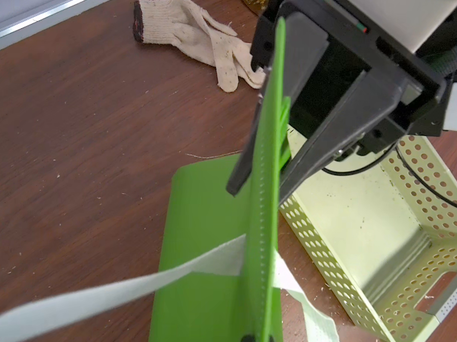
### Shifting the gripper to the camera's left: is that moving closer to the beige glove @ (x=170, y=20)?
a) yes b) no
a) yes

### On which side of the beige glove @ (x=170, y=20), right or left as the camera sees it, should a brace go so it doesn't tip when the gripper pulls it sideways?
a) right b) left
a) right

